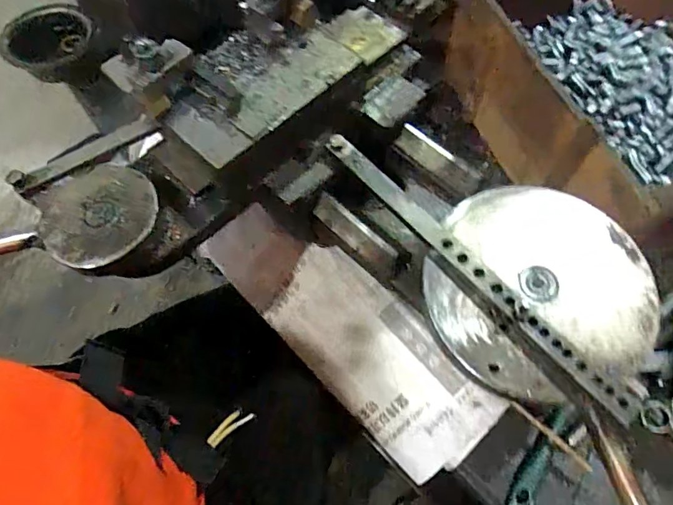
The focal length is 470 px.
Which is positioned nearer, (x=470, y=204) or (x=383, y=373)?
(x=470, y=204)

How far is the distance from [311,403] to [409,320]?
0.587 ft

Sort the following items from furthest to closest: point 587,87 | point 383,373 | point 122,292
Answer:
1. point 122,292
2. point 587,87
3. point 383,373

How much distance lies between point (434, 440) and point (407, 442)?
0.03m

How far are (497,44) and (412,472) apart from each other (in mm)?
473

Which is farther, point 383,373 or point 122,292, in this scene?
point 122,292

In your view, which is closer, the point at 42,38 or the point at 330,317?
the point at 330,317

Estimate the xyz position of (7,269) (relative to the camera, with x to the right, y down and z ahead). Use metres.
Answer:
(-0.901, 0.045, 1.296)

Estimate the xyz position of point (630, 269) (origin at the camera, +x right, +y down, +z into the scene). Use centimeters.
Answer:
(24.7, 1.4, 39.8)

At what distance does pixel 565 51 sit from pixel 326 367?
47.7 cm

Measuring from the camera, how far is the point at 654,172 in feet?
1.65

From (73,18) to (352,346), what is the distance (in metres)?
0.62

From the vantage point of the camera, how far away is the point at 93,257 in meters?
0.39

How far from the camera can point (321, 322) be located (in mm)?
523

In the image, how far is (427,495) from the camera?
1.05 m

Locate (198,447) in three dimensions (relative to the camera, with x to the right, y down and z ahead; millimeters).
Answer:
(-126, 179, 435)

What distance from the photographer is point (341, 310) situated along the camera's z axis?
1.694 feet

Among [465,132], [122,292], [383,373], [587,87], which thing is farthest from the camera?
[122,292]

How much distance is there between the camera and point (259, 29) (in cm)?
44.5

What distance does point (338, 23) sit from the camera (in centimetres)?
54.9

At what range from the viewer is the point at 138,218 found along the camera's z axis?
0.41 m

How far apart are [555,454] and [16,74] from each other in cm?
128.6

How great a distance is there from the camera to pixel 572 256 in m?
0.40
